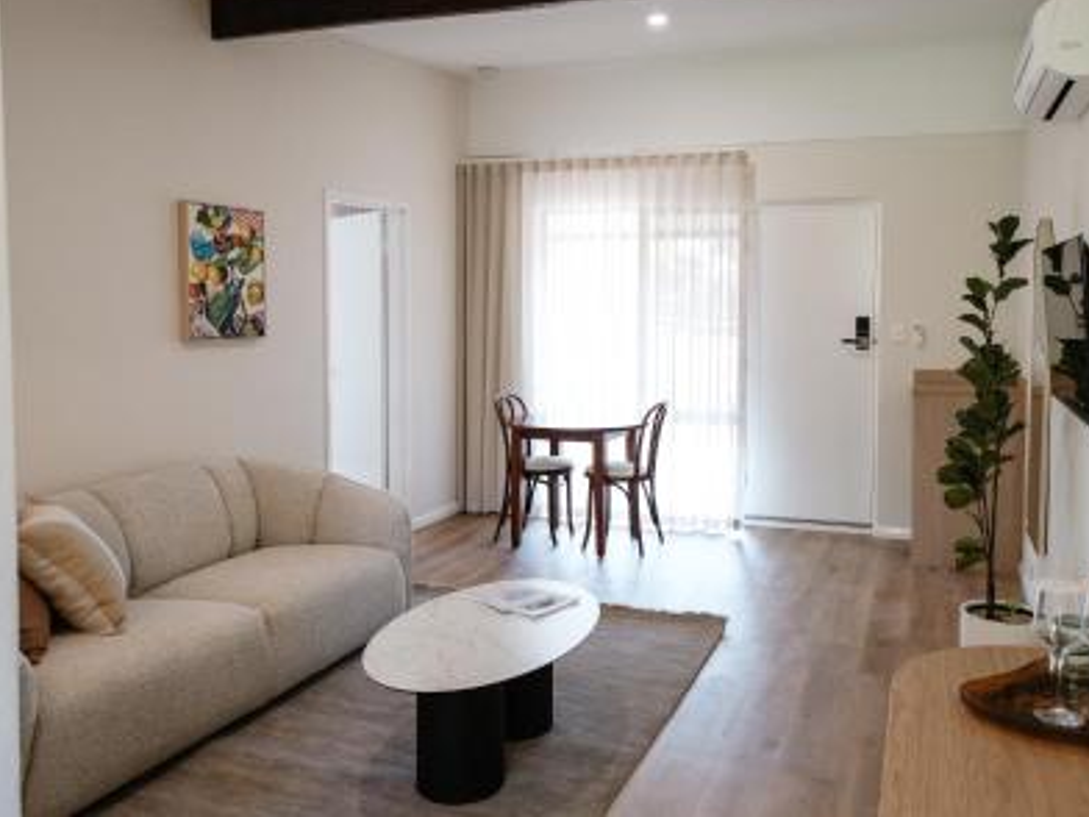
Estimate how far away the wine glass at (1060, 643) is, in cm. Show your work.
Edges: (1062, 579), (1060, 727)
Real size ≈ 24.1 cm
Size in pixels = √((1062 − 1060)² + (727 − 579)²) = 148 px
Focal length ≈ 970 px
Distance = focal length × real size / size in pixels = 970 × 24.1 / 148 = 158.0 cm
